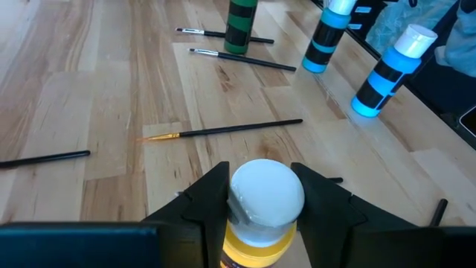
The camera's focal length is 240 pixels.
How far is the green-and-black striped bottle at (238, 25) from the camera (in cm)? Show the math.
Real span ≈ 3.2 cm
Edge pixels: (227, 23), (251, 28)
Apparent span = sqrt((251 - 227)^2 + (28 - 23)^2) = 25 px
Depth = focal length * real span / apparent span = 240 * 3.2 / 25 = 30.7 cm
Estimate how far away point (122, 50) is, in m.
0.289
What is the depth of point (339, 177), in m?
0.216
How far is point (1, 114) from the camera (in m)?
0.203
